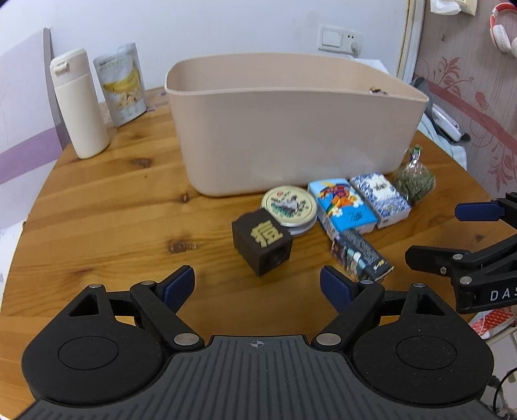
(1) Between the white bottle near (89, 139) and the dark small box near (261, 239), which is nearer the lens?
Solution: The dark small box
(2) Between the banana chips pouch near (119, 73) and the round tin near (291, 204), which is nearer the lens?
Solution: The round tin
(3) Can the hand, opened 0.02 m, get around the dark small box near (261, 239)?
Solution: No
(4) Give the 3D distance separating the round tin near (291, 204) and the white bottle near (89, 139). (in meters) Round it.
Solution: About 0.33 m
